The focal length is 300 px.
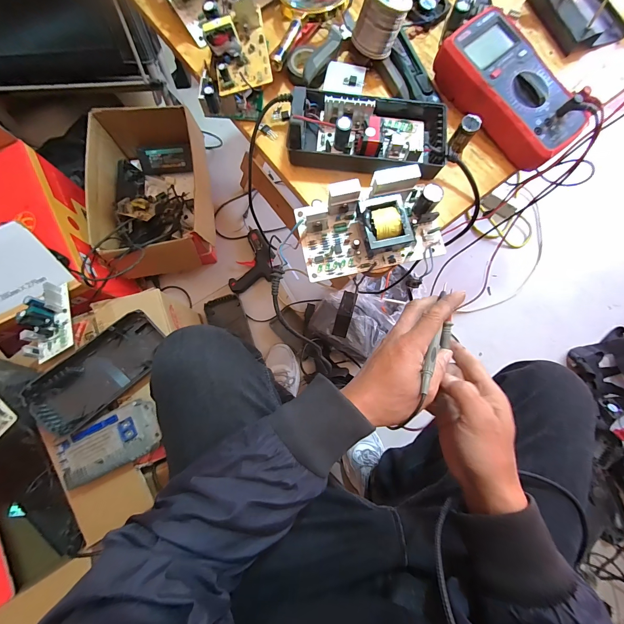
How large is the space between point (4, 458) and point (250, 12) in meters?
0.94

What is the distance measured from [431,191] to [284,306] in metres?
0.58

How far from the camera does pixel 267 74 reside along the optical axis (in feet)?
1.10

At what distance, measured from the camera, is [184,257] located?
0.75 metres

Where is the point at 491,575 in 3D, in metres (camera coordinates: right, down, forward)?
(0.166, 0.244, 0.275)

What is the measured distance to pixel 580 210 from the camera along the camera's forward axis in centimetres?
99.9

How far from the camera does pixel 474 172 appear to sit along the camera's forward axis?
360 millimetres

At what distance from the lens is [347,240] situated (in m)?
0.34

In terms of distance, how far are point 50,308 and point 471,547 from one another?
72.2cm

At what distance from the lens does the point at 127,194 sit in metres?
0.86

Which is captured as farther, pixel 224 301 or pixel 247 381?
pixel 224 301

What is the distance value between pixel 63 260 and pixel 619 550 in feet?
4.80

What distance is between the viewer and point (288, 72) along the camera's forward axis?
0.37 metres

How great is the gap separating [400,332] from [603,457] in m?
0.92

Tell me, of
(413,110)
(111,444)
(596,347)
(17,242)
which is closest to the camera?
(413,110)

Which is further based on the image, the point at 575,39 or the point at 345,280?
the point at 345,280

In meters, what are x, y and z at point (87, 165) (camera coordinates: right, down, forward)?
(-0.557, -0.363, 0.741)

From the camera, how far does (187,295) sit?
88.1 centimetres

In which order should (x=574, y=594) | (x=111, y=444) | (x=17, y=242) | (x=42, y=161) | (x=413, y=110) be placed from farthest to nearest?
(x=42, y=161), (x=17, y=242), (x=111, y=444), (x=413, y=110), (x=574, y=594)

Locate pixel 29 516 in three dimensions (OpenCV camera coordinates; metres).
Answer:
(-0.632, 0.457, 0.672)

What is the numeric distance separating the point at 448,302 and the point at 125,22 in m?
0.88

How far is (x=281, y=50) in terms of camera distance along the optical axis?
0.35 metres

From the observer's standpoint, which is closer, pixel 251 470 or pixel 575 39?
pixel 251 470
